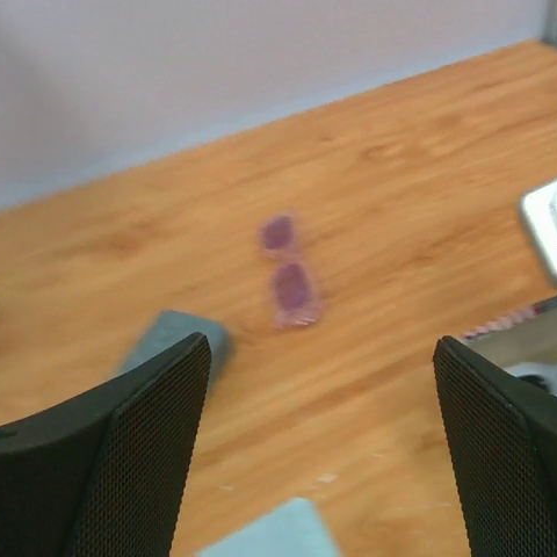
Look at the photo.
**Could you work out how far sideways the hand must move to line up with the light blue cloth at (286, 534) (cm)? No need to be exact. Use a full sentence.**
The left/right displacement of the light blue cloth relative to the tool tip is 2 cm left.

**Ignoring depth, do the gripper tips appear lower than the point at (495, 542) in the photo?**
No.

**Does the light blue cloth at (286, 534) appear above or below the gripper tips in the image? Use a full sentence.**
The light blue cloth at (286, 534) appears below the gripper tips in the image.

